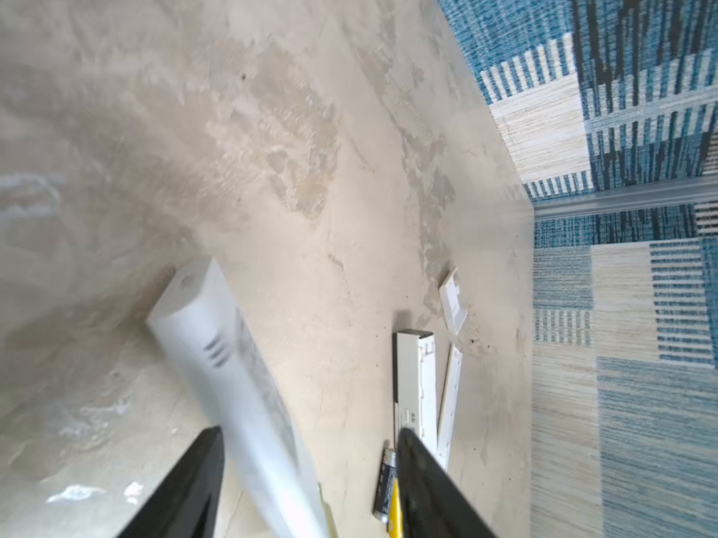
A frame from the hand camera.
> Camera-to-point at (461, 438) range?
roughly 0.381 m
> What is the depth value of the point at (444, 182)?
roughly 0.367 m
> Camera distance of the point at (465, 135)?
roughly 0.427 m
> Which sits further from the lens, the point at (578, 126) or the point at (106, 219)?
the point at (578, 126)
> The point at (13, 133) — depth?
roughly 0.081 m
> At what distance from the camera does the point at (379, 458) appear?
roughly 0.243 m
